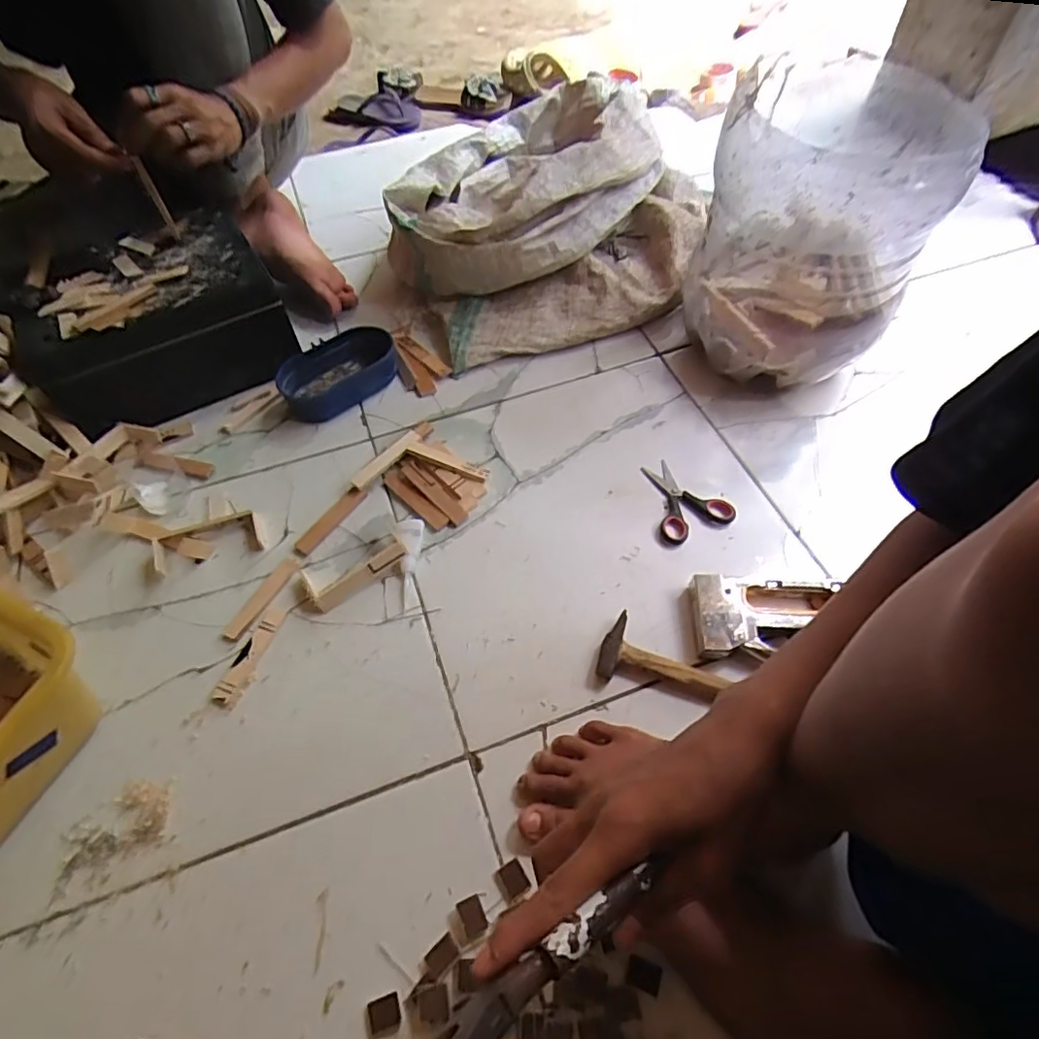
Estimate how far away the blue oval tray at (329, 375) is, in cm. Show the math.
Edges: (280, 395), (393, 338)
Real span parallel to the image plane ≈ 16.2 cm
Span in the image = √((393 − 280)² + (395 − 338)²) = 127 px
Focal length ≈ 590 px
Distance from the camera = focal length × real span ÷ span in the image = 590 × 16.2 ÷ 127 = 75.3 cm
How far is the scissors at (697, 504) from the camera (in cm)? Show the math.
Edges: (646, 468), (675, 546)
Real span parallel to the image plane ≈ 9.4 cm
Span in the image = √((675 − 646)² + (546 − 468)²) = 83 px
Distance from the camera = focal length × real span ÷ span in the image = 590 × 9.4 ÷ 83 = 66.8 cm
